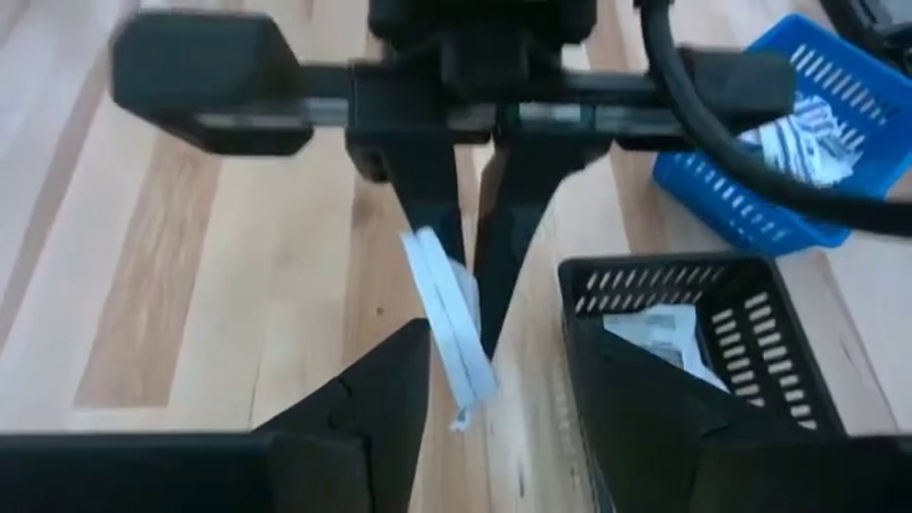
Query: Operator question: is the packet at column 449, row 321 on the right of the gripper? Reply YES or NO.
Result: NO
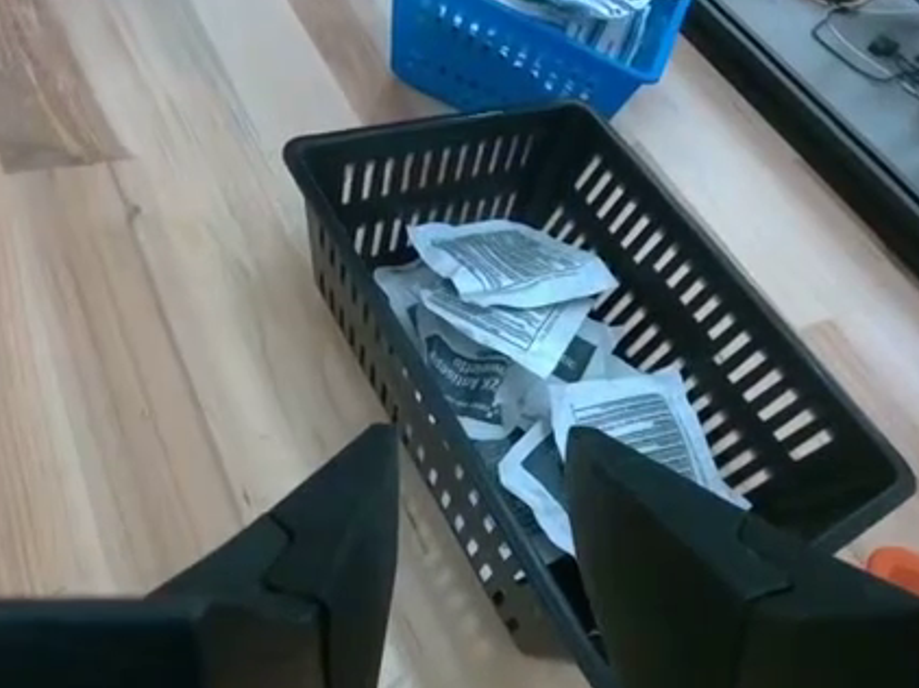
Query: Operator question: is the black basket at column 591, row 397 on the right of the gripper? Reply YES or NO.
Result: YES
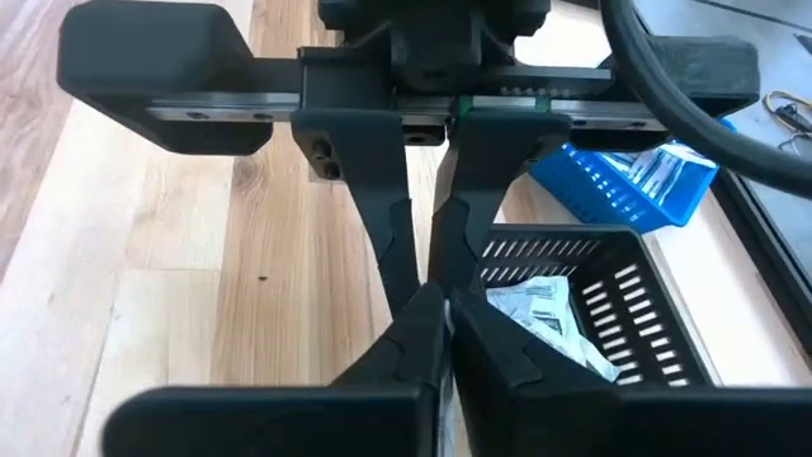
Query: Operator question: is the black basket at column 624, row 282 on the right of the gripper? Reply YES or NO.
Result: YES
